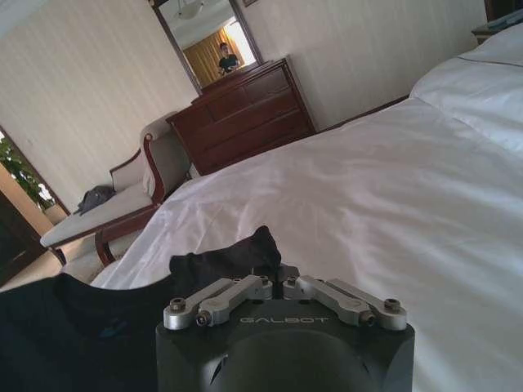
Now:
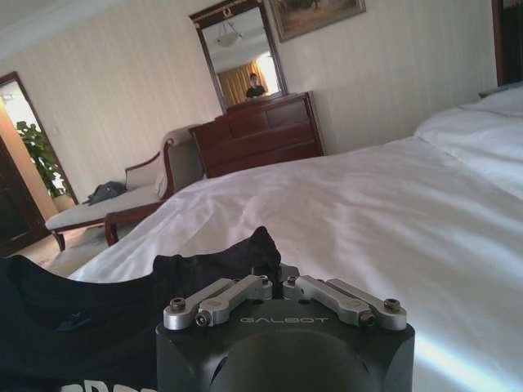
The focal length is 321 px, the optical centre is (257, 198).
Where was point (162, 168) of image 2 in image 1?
[146, 165]
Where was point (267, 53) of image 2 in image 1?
[233, 18]
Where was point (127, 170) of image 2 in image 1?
[111, 171]
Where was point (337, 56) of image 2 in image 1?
[310, 11]
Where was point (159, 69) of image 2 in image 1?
[121, 57]
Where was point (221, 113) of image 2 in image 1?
[196, 95]
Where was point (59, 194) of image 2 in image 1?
[49, 206]
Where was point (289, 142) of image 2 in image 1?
[274, 115]
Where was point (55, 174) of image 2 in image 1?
[40, 185]
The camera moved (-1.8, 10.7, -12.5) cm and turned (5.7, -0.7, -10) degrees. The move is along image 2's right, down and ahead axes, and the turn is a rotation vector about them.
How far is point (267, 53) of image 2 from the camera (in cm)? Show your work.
In image 1: (233, 18)
Lens distortion: small
Without the rotation = (233, 18) rotated by (-5.7, 0.7, 10) degrees = (265, 57)
Parallax in y = 57 - 53 = 4 px, too small to triangulate
Depth by eye ~ 306.6 cm
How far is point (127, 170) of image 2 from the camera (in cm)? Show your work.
In image 1: (111, 171)
Lens distortion: small
Without the rotation = (111, 171) rotated by (-5.7, 0.7, 10) degrees = (121, 179)
Parallax in y = 179 - 170 = 9 px, too small to triangulate
Depth by eye ~ 380.3 cm
